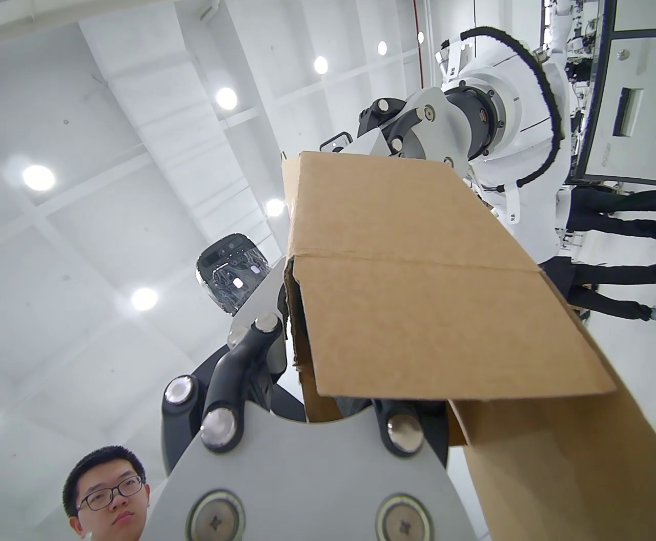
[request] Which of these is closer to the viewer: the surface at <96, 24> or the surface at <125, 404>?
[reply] the surface at <96, 24>
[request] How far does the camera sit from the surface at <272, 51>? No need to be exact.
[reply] about 3.7 m
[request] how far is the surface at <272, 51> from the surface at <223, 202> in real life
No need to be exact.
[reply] about 2.6 m
